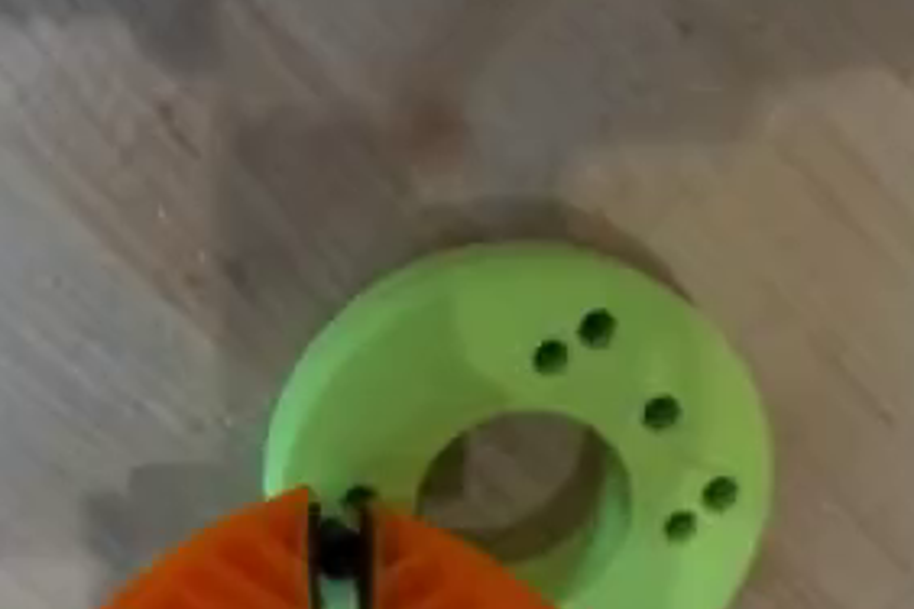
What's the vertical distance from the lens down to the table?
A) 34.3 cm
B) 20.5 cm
B
